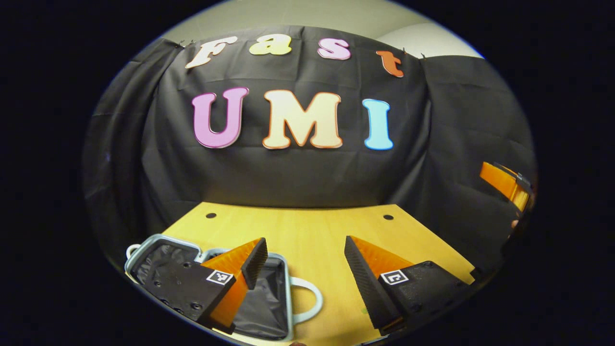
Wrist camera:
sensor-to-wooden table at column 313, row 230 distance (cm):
55.4
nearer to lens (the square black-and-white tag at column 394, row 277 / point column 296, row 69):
square black-and-white tag at column 394, row 277
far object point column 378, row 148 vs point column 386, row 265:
point column 378, row 148
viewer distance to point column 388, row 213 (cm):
66.9
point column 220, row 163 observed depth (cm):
66.7
